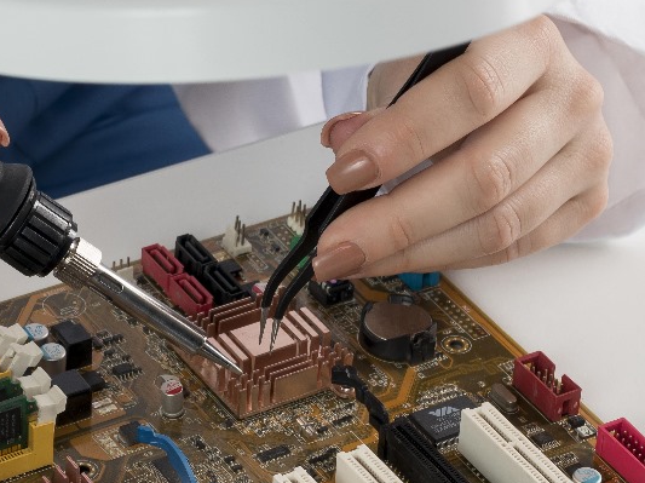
1. Tell me if the tweezers at (328, 216) would slide into a 2 cm opening without touching the sides. True or false?
True
